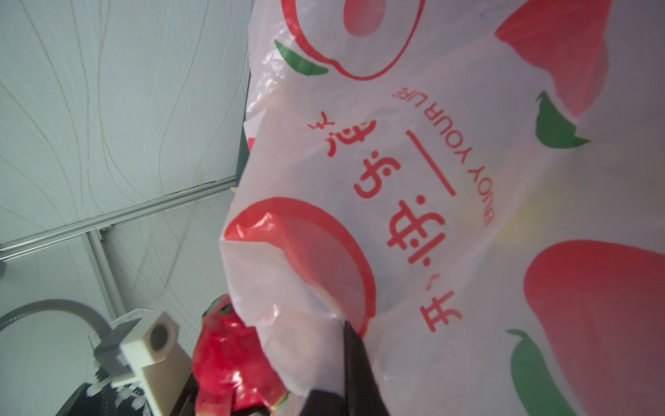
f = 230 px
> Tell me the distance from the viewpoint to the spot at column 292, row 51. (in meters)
About 0.143 meters.
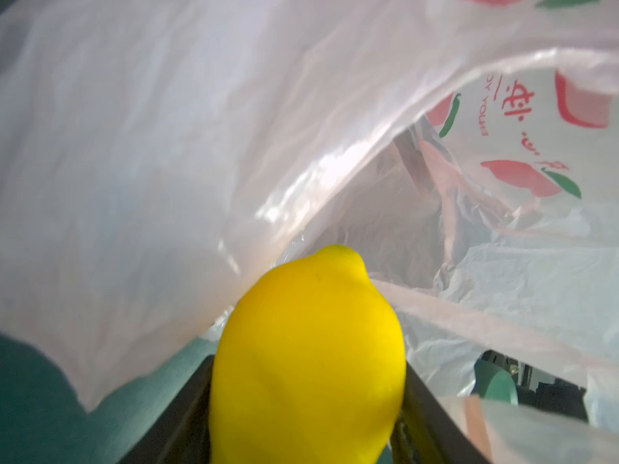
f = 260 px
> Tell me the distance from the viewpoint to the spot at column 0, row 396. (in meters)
About 0.142 meters.
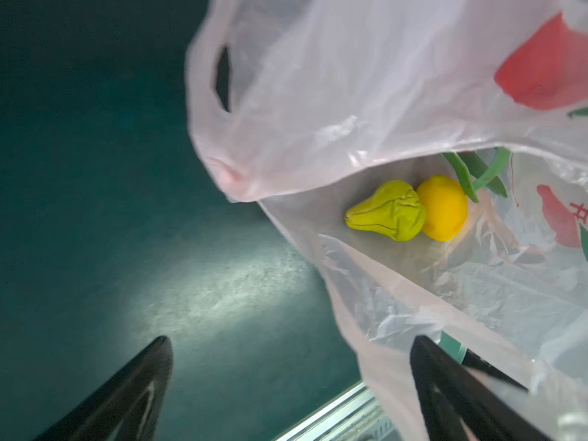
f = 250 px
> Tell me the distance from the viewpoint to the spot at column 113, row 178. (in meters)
About 0.195 meters.
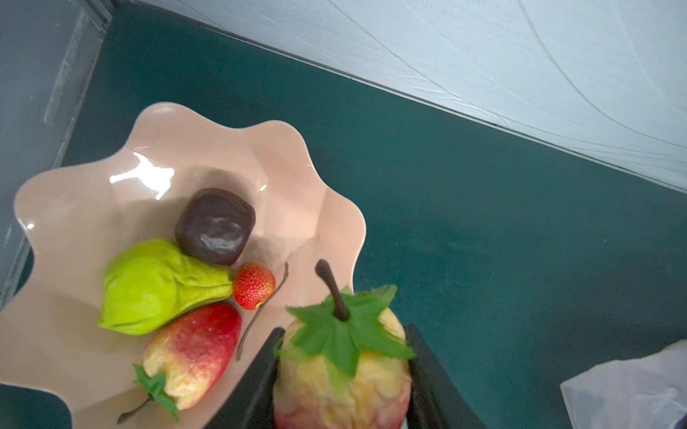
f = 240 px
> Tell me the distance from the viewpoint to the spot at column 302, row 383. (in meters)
About 0.068 meters.
